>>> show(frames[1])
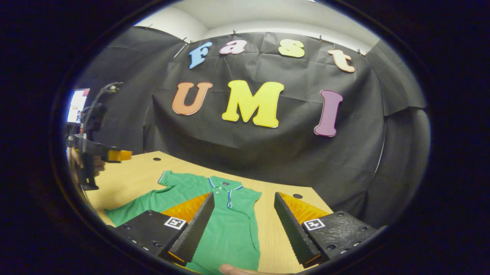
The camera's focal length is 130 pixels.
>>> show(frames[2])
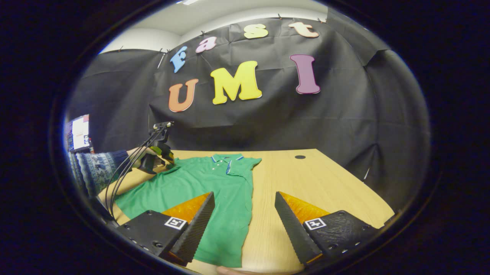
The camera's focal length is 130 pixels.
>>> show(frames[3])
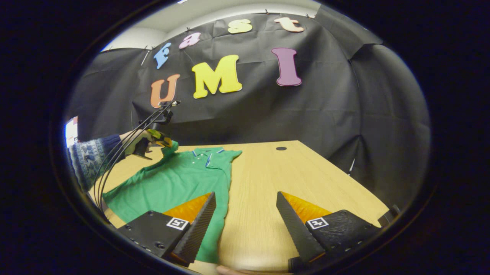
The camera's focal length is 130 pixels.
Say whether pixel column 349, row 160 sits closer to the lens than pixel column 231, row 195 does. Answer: No
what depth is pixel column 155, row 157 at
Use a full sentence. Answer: The picture puts pixel column 155, row 157 at a depth of 538 mm.
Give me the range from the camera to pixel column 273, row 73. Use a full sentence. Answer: From where the picture was taken, pixel column 273, row 73 is about 597 mm away.
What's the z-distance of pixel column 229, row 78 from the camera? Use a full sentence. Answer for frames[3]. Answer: The range from the camera to pixel column 229, row 78 is 659 mm.
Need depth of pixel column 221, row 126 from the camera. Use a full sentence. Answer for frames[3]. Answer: Pixel column 221, row 126 has a depth from the camera of 761 mm.
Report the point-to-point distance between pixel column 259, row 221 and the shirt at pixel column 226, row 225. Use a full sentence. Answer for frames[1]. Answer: The distance separating pixel column 259, row 221 and the shirt at pixel column 226, row 225 is roughly 114 mm.
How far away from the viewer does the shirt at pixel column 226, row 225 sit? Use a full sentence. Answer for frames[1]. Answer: In camera coordinates, the shirt at pixel column 226, row 225 has a depth of 272 mm.
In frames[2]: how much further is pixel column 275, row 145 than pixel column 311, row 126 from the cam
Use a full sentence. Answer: The distance from the camera to pixel column 275, row 145 exceeds that to pixel column 311, row 126 by 101 mm.
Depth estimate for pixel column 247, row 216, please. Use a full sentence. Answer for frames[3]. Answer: From the lens, pixel column 247, row 216 is about 190 mm away.
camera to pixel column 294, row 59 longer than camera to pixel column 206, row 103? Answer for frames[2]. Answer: No
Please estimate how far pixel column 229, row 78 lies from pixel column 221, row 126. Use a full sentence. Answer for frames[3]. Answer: The actual distance between pixel column 229, row 78 and pixel column 221, row 126 is close to 354 mm.
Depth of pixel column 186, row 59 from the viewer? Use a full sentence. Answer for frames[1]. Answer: Relative to the camera, pixel column 186, row 59 sits at a depth of 771 mm.
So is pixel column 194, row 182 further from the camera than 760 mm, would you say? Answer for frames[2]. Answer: No
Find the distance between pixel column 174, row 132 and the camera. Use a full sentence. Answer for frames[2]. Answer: Pixel column 174, row 132 has a depth from the camera of 886 mm.
